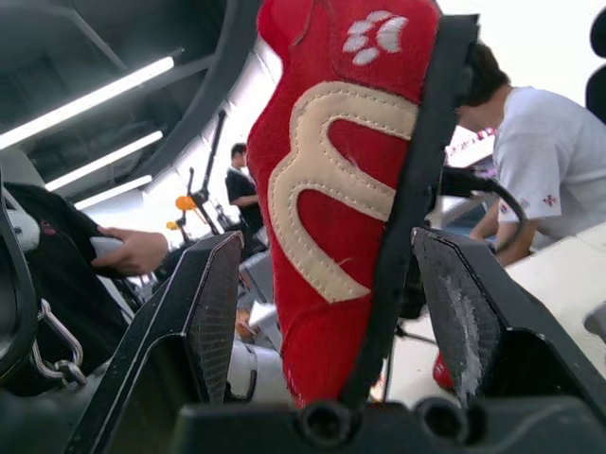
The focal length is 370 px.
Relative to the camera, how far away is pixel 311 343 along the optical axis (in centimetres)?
13.7

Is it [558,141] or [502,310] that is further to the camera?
[558,141]

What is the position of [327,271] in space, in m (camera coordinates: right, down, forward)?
(0.009, 0.016, 0.132)

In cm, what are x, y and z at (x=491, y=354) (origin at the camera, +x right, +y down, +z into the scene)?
(3.3, 2.2, 6.4)

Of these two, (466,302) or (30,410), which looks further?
(30,410)

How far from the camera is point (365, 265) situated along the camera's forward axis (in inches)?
5.07

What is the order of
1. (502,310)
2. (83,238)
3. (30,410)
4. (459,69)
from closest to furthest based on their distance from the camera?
(502,310), (459,69), (30,410), (83,238)

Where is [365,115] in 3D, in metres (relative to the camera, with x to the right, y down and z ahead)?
(0.021, -0.037, 0.124)

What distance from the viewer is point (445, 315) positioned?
0.281ft

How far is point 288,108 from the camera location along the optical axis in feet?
0.432

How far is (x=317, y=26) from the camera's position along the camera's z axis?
0.129 m

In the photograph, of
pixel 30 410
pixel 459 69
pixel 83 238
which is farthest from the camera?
pixel 83 238

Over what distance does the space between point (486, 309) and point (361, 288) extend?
0.066 m

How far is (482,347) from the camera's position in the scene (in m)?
0.067

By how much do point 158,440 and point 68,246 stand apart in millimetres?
889

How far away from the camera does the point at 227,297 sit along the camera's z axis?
3.77 inches

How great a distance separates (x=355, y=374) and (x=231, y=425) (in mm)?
90

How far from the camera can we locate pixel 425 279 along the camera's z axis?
0.113 metres

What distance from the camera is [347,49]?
0.408 feet

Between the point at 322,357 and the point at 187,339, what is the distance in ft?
0.273

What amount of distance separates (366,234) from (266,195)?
0.040 meters

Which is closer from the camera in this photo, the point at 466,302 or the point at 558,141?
the point at 466,302

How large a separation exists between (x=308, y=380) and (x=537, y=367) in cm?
9.3
